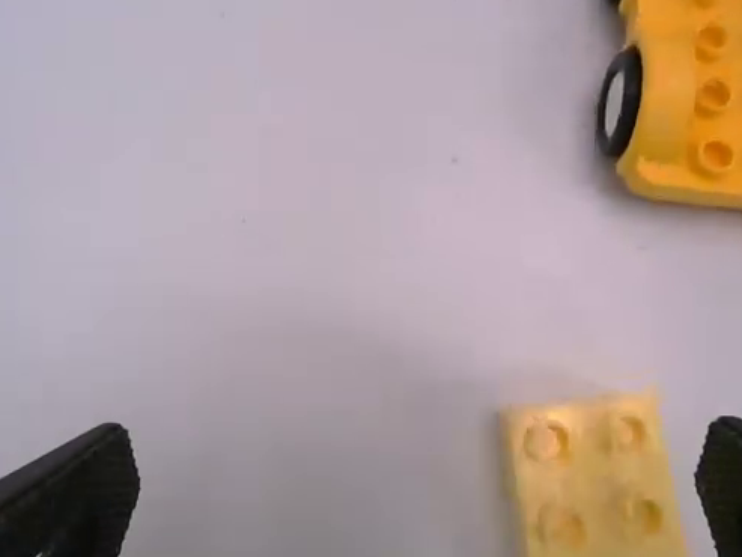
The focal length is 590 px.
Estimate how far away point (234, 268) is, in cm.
15.3
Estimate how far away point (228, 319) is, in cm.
15.0
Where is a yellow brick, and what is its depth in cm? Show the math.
Pixel: (596, 491)
Edge pixels: (515, 509), (674, 493)
Size in pixels = sqrt((674 - 515)**2 + (509 - 493)**2) = 160 px
Actual size ~ 3.2 cm
Depth = focal length * actual size / size in pixels = 590 * 3.2 / 160 = 11.8 cm
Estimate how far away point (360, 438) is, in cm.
14.3
